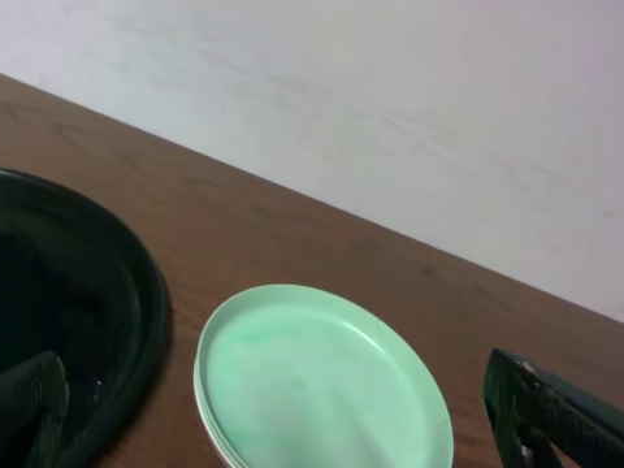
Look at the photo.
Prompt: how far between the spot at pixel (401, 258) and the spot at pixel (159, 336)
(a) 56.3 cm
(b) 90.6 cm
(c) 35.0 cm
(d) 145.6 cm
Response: (c)

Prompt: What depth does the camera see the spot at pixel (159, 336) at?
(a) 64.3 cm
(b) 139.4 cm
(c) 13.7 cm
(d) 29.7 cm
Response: (d)

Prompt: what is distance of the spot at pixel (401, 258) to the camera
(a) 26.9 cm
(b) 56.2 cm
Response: (b)

